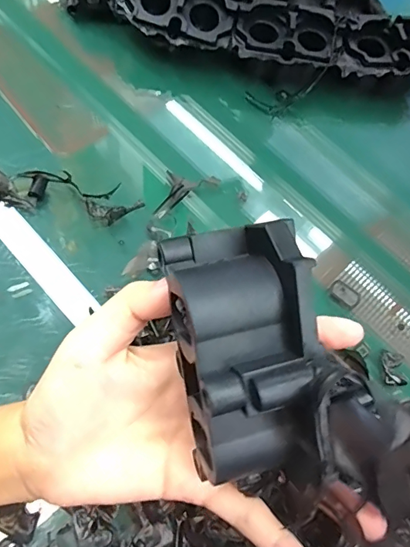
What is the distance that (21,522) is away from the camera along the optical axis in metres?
0.264

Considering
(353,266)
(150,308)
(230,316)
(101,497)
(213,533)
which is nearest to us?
(230,316)

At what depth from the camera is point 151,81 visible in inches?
20.10

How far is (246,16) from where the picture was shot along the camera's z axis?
0.420 m

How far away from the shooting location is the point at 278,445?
0.156 meters

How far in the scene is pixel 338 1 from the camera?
17.17 inches

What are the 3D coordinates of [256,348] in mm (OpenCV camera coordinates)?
(17, 25, 149)

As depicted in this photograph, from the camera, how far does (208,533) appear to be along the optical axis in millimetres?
258

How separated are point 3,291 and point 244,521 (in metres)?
0.237

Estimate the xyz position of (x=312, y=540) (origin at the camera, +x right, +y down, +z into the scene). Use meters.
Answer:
(0.065, 0.162, 0.267)

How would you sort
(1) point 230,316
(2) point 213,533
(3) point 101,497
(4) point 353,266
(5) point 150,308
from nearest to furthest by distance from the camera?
1. (1) point 230,316
2. (5) point 150,308
3. (3) point 101,497
4. (2) point 213,533
5. (4) point 353,266

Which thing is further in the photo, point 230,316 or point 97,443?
point 97,443

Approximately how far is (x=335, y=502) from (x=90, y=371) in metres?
0.108

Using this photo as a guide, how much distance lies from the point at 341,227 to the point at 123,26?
528 mm

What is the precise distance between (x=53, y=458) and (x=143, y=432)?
38mm

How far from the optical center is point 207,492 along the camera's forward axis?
0.186 m

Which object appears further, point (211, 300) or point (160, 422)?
point (160, 422)

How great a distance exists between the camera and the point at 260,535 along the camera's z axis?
174 millimetres

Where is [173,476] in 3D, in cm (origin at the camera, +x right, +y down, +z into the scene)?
(-1.4, 8.7, 18.8)

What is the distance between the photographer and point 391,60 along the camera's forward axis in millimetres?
424

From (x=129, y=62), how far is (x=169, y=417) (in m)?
0.427

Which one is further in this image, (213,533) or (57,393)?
(213,533)

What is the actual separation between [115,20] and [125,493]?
16.75 inches
